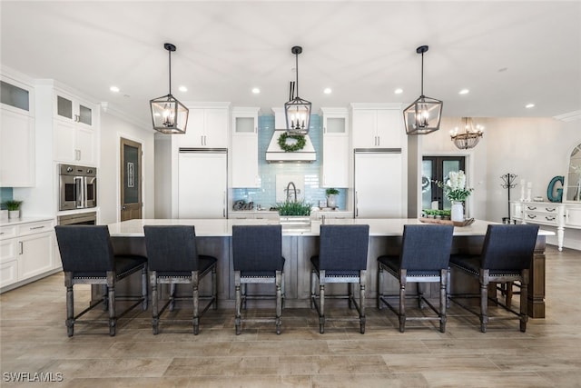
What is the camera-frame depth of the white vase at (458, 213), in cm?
297.3
